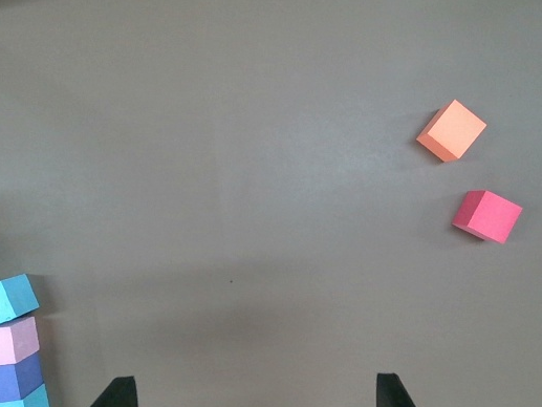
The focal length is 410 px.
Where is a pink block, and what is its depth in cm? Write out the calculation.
Location: (488, 216)
Opposite edges: (463, 203), (511, 228)
Size in pixels = sqrt((511 - 463)^2 + (228 - 203)^2) = 54 px
Actual size ≈ 7.8 cm
Distance from the camera = focal length * actual size / size in pixels = 410 * 7.8 / 54 = 59.2 cm
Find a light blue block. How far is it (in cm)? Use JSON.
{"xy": [1, 301], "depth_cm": 61.7}
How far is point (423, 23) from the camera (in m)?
0.630
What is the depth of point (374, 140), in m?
0.648
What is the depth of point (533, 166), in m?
0.643
